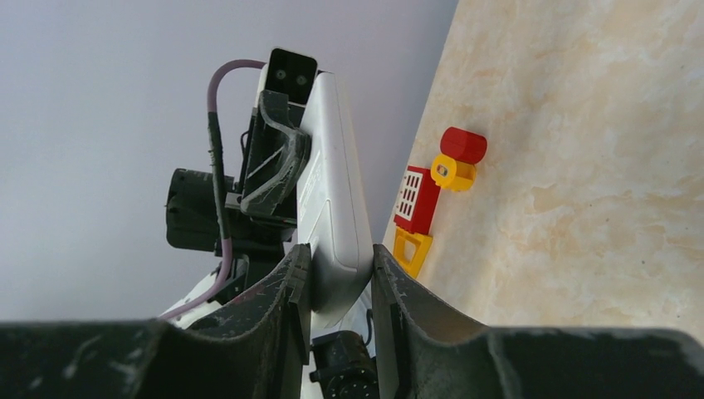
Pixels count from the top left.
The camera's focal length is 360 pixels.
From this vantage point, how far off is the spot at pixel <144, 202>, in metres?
0.627 m
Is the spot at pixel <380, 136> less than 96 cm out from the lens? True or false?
True
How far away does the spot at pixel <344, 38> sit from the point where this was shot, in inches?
24.9 in
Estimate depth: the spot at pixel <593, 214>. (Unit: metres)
0.307 m
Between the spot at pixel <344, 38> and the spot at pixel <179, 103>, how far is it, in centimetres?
30.3 cm
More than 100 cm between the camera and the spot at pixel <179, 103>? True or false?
False
